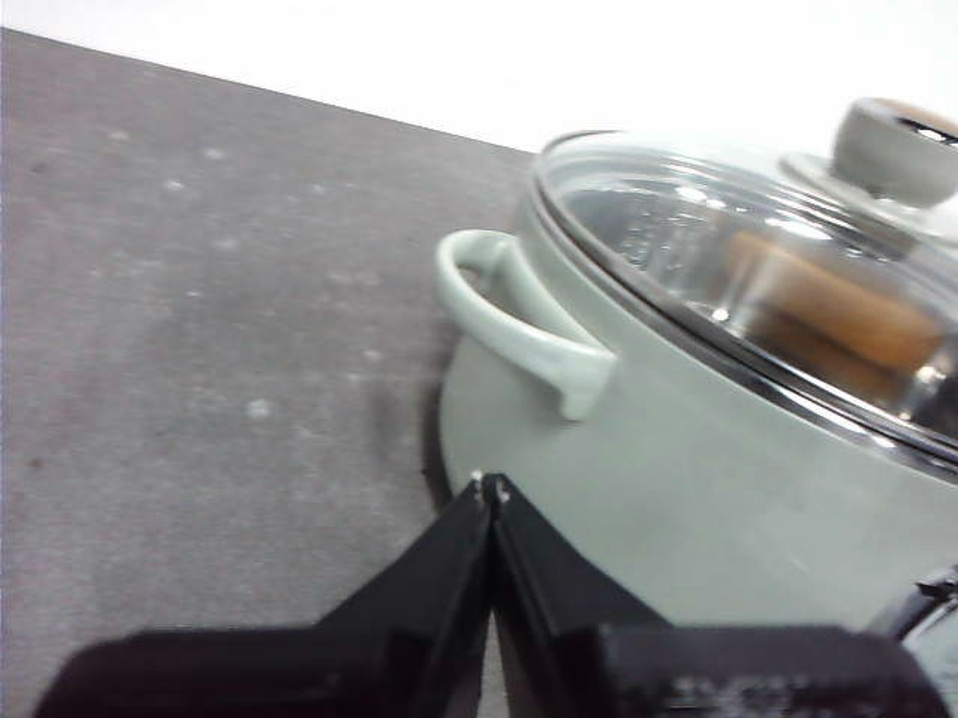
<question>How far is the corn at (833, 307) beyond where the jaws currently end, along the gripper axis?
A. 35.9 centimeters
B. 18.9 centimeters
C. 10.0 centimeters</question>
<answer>B. 18.9 centimeters</answer>
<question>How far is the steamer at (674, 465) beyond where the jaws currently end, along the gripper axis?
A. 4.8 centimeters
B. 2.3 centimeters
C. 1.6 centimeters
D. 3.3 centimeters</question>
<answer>A. 4.8 centimeters</answer>
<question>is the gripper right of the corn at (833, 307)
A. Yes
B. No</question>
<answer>B. No</answer>
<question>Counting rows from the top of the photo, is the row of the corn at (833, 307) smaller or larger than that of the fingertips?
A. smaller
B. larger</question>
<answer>A. smaller</answer>
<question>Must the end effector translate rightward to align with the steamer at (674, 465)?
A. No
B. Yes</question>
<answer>B. Yes</answer>
